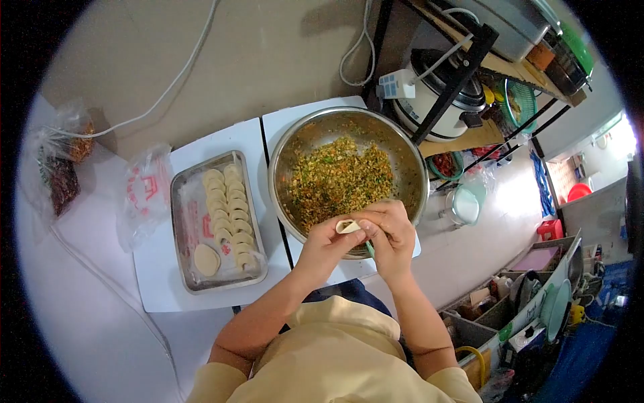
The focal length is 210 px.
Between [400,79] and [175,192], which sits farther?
[175,192]

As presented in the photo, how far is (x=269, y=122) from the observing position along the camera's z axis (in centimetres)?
57.8

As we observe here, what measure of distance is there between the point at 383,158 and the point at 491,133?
58.2cm

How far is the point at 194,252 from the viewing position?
0.476 meters

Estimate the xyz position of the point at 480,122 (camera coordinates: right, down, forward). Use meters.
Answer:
(0.427, -0.239, 0.424)

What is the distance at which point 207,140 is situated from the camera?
0.559 m

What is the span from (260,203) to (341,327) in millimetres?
360

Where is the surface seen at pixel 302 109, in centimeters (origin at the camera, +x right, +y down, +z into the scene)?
(-7.9, -30.6, 58.9)

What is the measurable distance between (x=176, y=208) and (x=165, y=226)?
6.5cm

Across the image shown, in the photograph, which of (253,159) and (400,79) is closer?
(400,79)

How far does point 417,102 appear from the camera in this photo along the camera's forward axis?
0.457 m

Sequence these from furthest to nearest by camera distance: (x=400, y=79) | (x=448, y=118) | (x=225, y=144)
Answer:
(x=225, y=144) → (x=448, y=118) → (x=400, y=79)

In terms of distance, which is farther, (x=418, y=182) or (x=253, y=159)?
(x=253, y=159)

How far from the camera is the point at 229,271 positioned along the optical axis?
0.477m

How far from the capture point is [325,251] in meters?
0.273

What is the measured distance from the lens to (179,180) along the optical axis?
0.497 meters

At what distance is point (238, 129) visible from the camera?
1.865 ft

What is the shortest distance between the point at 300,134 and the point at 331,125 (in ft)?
0.311

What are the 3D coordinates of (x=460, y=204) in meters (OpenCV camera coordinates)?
(0.913, -0.026, 1.212)

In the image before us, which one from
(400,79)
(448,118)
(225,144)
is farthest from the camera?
(225,144)

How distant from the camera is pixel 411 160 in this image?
0.469 m

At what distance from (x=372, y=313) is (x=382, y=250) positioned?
0.224m

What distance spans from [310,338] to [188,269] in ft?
1.301
